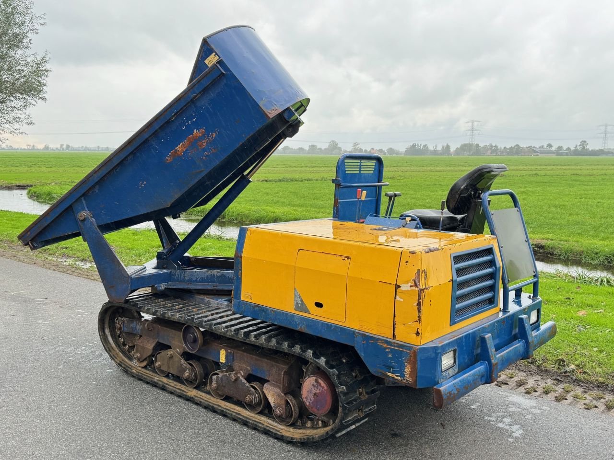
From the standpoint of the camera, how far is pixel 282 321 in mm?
3949

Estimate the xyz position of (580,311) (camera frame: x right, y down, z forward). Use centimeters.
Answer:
(357, 106, 705)

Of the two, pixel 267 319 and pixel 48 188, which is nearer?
pixel 267 319

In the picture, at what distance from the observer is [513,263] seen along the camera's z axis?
4.50m

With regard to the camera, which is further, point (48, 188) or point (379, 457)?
point (48, 188)

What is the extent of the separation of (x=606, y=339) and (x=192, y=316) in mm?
4410

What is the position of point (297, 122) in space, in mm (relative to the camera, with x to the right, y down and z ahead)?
(-85, -984, 4938)

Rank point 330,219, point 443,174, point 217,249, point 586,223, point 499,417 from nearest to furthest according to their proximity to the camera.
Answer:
1. point 499,417
2. point 330,219
3. point 217,249
4. point 586,223
5. point 443,174

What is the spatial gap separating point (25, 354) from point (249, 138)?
3.36 m

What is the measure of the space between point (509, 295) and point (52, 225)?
171 inches

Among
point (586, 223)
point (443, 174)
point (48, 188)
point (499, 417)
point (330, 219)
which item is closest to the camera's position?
point (499, 417)

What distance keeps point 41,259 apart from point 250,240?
7.90 meters

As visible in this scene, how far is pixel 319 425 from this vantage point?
3.95 metres

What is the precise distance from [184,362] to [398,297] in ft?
7.61

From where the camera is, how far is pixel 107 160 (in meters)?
4.86

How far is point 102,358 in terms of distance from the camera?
5641 millimetres

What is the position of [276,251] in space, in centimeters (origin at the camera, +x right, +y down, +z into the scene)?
(-23, 16, 399)

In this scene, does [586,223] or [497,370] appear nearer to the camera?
[497,370]

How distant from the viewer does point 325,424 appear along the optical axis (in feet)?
12.8

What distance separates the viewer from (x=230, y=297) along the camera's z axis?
16.8 feet

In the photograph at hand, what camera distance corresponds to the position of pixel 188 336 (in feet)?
15.5

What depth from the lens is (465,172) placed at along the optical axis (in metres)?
60.2

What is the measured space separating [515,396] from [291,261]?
7.99 ft
